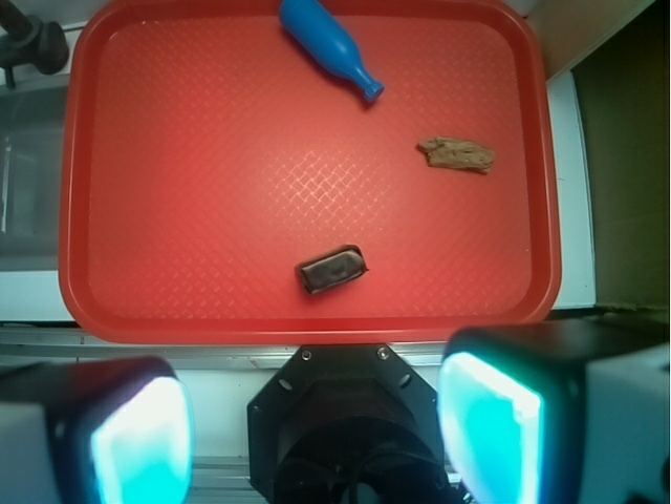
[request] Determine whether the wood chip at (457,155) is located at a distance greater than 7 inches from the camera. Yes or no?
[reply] yes
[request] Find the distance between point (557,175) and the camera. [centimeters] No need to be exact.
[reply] ~31 centimeters
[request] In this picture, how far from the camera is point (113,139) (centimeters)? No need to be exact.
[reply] ~30 centimeters
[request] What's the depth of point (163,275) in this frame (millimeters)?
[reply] ~293 millimeters
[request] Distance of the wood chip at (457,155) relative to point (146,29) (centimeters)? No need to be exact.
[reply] ~31 centimeters
